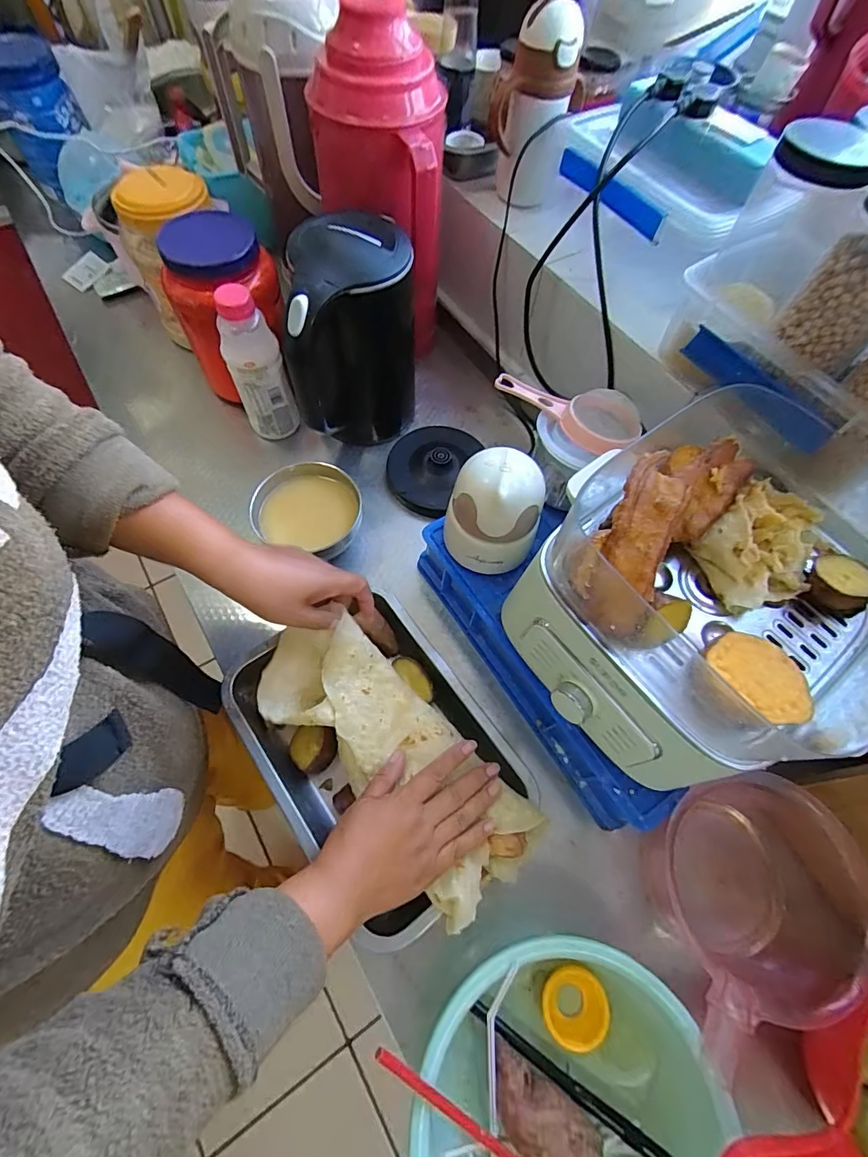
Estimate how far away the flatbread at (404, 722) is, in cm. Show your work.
Opposite edges: (278, 642), (507, 879)
Physical size ~ 32.1 cm
Size in pixels = sqrt((507 - 278)**2 + (879 - 642)**2) = 330 px
Focal length ~ 470 px
Depth = focal length * physical size / size in pixels = 470 * 32.1 / 330 = 45.7 cm
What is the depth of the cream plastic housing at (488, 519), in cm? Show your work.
Opposite edges: (494, 446), (494, 575)
Physical size ~ 12.6 cm
Size in pixels = 575 - 446 = 129 px
Depth = focal length * physical size / size in pixels = 470 * 12.6 / 129 = 45.9 cm
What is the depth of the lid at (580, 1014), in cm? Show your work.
Opposite edges: (576, 963), (576, 1054)
Physical size ~ 7.7 cm
Size in pixels = 1054 - 963 = 91 px
Depth = focal length * physical size / size in pixels = 470 * 7.7 / 91 = 39.8 cm
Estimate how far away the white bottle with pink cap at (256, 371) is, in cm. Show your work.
Opposite edges: (224, 285), (286, 439)
Physical size ~ 21.0 cm
Size in pixels = sqrt((286 - 224)**2 + (439 - 285)**2) = 166 px
Depth = focal length * physical size / size in pixels = 470 * 21.0 / 166 = 59.5 cm
